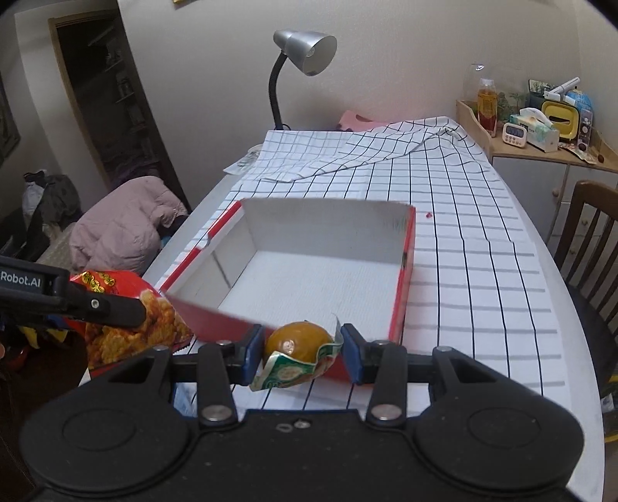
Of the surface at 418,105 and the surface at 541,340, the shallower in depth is the surface at 541,340.
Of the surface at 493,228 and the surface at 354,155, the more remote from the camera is the surface at 354,155.
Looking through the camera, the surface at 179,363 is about 8.6 cm away.
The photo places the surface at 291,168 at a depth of 75.1 cm.
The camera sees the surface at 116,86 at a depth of 231.9 cm.
